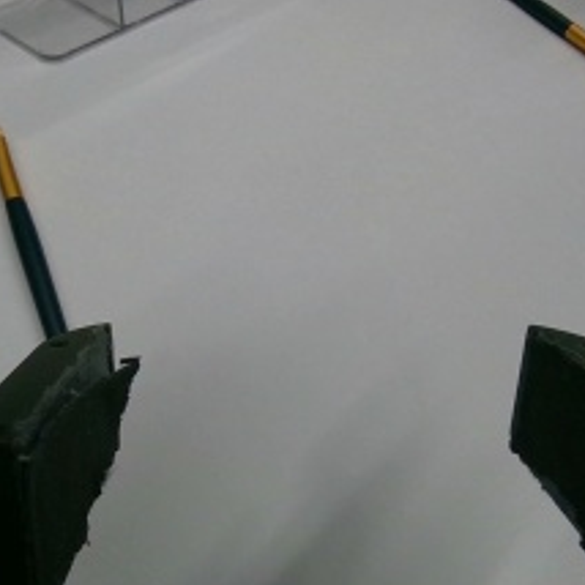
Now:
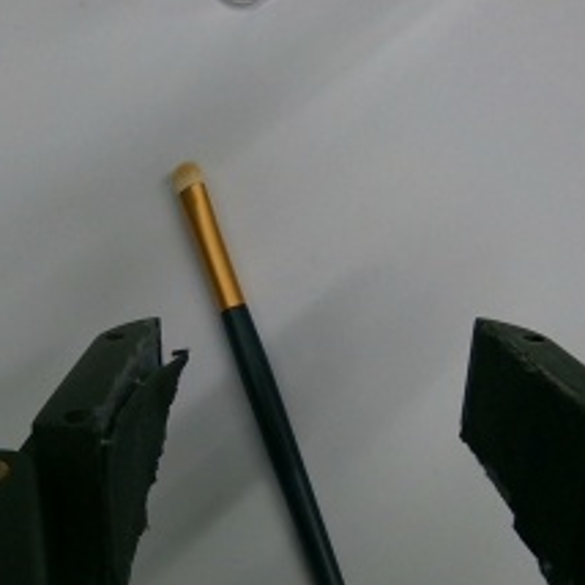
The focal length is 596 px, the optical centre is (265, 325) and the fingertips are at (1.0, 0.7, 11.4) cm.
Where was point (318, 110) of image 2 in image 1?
[101, 106]
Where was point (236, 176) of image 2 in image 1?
[35, 143]
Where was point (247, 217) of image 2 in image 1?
[37, 159]
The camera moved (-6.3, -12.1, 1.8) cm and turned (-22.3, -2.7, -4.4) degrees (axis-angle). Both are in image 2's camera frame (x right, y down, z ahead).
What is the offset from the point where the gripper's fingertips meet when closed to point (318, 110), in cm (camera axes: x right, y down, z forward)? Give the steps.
Match in image 1: (101, 106)
Lens distortion: small
Without the rotation = (101, 106) rotated by (22.3, 2.7, 4.4) degrees = (123, -231)
Disparity in y = -231 - 110 = -341 px
Pixels from centre = -231 - 325 = -556 px
Depth = (focal length · move down - pixels from centre · move ahead) / disparity = (596 · (-12.1) - (-556) · 1.8) / (-341) = (-7211.6 - (-1000.8)) / (-341) = -6210.8 / (-341) = 18.2 cm
Right of the camera = (x - centre x) · depth / focal length = (318 - 265) · 18.2 / 596 = 1.6 cm
Down from the camera = (y - centre y) · depth / focal length = (110 - 325) · 18.2 / 596 = -6.6 cm
Offset = (right, down, depth) - fingertips = (1.6, -6.6, 18.2) - (1.0, 0.7, 11.4) = (0.6, -7.3, 6.8) cm
Would the fingertips close on that exact spot? no
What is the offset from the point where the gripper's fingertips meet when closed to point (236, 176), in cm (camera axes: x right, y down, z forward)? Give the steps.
Match in image 1: (35, 143)
Lens distortion: small
Without the rotation = (35, 143) rotated by (22.3, 2.7, 4.4) degrees = (44, -177)
Disparity in y = -177 - 176 = -353 px
Pixels from centre = -177 - 325 = -502 px
Depth = (focal length · move down - pixels from centre · move ahead) / disparity = (596 · (-12.1) - (-502) · 1.8) / (-353) = (-7211.6 - (-903.6)) / (-353) = -6308 / (-353) = 17.9 cm
Right of the camera = (x - centre x) · depth / focal length = (236 - 265) · 17.9 / 596 = -0.9 cm
Down from the camera = (y - centre y) · depth / focal length = (176 - 325) · 17.9 / 596 = -4.5 cm
Offset = (right, down, depth) - fingertips = (-0.9, -4.5, 17.9) - (1.0, 0.7, 11.4) = (-1.9, -5.2, 6.5) cm
Would the fingertips close on that exact spot? no
